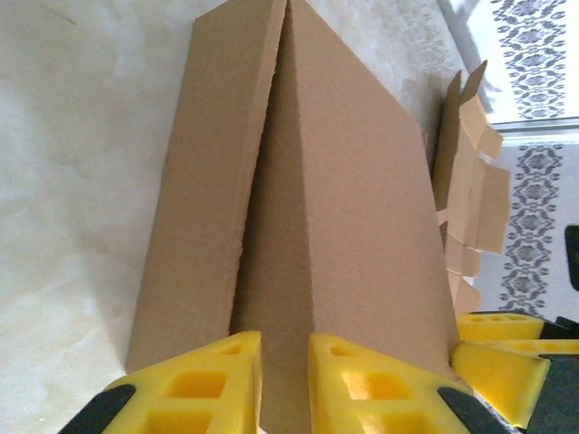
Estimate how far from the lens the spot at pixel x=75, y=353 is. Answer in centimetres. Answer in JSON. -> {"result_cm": 12.6}
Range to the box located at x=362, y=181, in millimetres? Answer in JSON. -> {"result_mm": 138}
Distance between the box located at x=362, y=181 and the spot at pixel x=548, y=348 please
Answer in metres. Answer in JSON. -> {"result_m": 0.127}
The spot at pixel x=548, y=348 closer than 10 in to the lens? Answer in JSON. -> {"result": true}
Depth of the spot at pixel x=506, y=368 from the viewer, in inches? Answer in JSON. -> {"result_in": 6.4}
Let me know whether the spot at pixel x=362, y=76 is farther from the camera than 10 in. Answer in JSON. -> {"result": false}
